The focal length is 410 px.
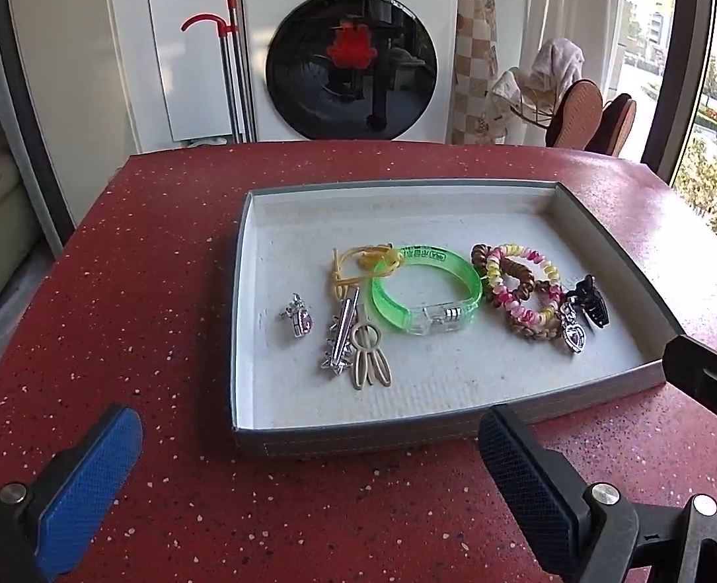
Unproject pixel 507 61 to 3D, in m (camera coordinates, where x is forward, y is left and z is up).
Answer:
(1.145, -0.522, 0.759)

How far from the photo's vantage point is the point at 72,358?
22.6 cm

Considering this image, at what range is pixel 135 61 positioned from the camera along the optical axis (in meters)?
0.77

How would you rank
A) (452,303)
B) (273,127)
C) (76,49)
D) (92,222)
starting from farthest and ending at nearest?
(273,127) → (76,49) → (92,222) → (452,303)

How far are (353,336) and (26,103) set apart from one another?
997 mm

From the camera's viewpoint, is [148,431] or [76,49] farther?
[76,49]

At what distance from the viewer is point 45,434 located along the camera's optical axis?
0.596ft

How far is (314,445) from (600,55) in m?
1.19

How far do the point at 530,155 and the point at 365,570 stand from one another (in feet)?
1.61

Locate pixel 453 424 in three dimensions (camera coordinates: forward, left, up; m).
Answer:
(0.183, -0.046, -0.062)

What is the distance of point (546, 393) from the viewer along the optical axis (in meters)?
0.18

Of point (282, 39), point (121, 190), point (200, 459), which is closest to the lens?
point (200, 459)

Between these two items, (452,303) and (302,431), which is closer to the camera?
(302,431)

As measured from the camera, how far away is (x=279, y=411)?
0.686ft

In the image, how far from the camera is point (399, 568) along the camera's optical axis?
0.15 metres

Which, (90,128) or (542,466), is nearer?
(542,466)

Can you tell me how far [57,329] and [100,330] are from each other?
0.04m

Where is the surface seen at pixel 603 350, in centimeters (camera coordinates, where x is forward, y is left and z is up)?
(24.5, -17.1, -4.0)

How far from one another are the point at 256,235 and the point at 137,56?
2.758 ft

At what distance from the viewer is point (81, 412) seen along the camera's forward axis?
19.7 cm

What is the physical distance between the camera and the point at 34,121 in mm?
687

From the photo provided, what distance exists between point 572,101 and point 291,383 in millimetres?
863

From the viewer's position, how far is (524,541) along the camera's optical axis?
0.16 m
